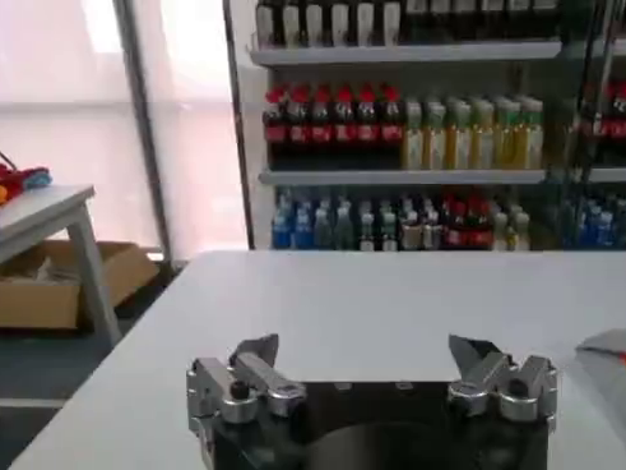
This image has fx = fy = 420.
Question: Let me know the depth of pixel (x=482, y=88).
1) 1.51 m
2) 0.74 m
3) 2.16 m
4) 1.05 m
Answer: 1)

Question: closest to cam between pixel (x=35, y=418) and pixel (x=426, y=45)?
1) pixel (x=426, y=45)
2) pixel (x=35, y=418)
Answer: 1)

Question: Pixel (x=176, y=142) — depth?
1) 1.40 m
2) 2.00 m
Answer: 2)

